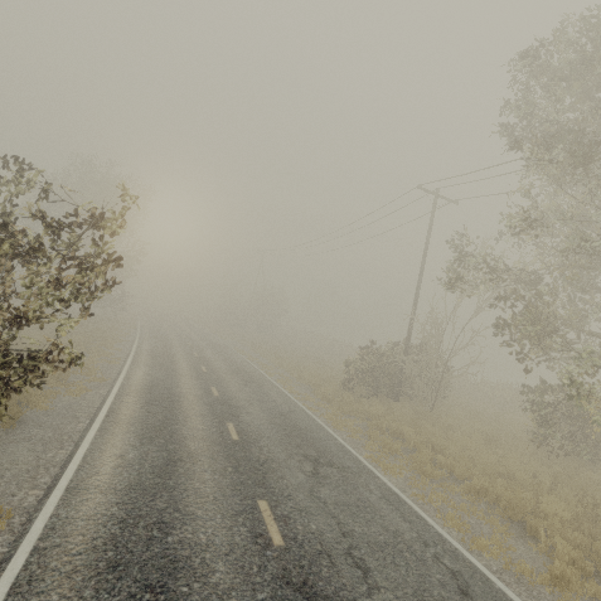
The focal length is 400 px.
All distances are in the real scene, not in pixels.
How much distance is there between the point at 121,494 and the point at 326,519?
386 cm

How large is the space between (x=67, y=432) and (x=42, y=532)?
494 cm

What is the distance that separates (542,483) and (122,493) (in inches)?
458

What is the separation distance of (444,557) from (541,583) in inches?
72.4

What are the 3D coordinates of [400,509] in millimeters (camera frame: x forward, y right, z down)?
(9127, 2232, 4586)

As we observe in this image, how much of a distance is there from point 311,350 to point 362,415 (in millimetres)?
24348

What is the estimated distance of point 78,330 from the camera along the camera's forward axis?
29.0 m

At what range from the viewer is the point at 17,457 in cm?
937

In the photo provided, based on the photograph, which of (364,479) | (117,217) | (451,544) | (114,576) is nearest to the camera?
(114,576)

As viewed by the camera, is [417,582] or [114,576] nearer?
[114,576]

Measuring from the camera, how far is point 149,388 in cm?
1620

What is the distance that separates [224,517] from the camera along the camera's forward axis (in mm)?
7608

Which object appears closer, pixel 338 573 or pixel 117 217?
pixel 338 573

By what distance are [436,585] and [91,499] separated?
19.8ft

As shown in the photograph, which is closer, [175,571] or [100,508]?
[175,571]

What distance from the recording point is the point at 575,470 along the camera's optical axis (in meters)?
14.6

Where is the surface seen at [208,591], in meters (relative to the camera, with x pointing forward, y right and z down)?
(5.72, -1.18, 3.82)

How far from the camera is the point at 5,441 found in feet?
33.2

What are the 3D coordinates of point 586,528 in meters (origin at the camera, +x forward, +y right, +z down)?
(9.77, 6.97, 5.52)

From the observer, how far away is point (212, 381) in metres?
19.2

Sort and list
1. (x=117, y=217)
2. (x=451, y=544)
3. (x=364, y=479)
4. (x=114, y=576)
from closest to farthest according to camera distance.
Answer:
(x=114, y=576) < (x=117, y=217) < (x=451, y=544) < (x=364, y=479)

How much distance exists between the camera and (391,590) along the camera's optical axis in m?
6.25

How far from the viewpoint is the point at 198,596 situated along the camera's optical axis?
561cm
